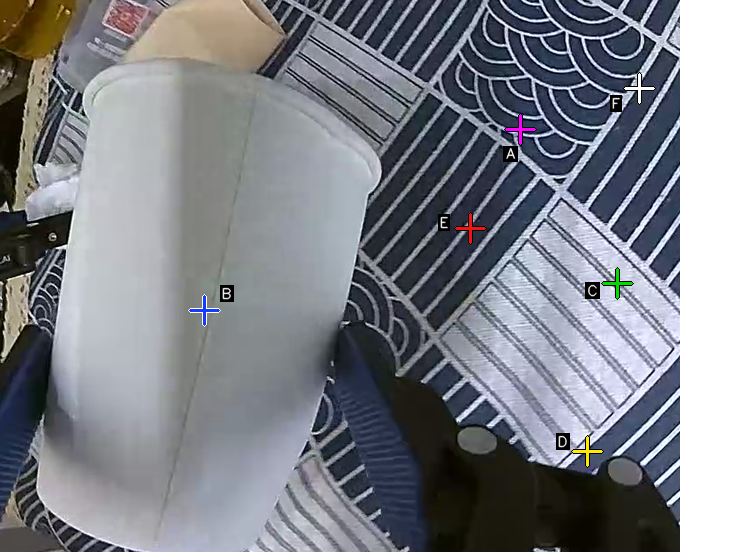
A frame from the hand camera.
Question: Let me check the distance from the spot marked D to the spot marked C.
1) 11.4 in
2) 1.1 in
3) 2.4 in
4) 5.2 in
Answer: 3) 2.4 in

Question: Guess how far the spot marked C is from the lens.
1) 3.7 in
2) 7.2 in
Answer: 2) 7.2 in

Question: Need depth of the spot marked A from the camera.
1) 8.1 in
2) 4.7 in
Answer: 1) 8.1 in

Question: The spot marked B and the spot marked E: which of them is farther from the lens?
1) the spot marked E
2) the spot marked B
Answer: 1) the spot marked E

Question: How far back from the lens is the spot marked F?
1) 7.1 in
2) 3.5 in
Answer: 1) 7.1 in

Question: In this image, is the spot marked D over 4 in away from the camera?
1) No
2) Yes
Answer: 2) Yes

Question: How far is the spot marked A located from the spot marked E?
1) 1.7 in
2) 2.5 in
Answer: 1) 1.7 in

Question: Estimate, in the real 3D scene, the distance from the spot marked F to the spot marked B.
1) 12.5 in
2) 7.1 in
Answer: 2) 7.1 in

